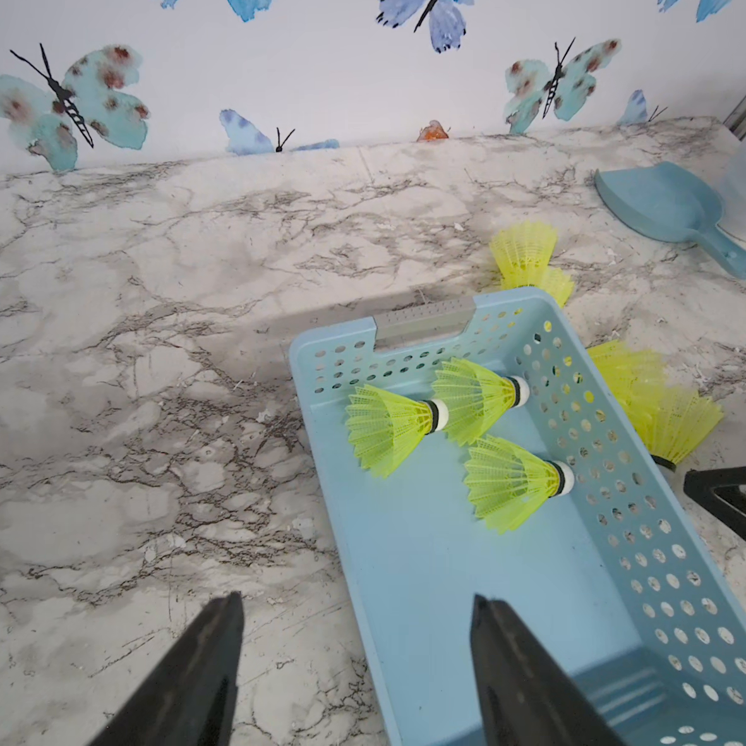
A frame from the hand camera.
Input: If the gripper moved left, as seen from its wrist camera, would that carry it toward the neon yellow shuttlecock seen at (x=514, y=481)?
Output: no
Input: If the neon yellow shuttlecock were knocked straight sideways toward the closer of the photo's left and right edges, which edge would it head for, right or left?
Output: right
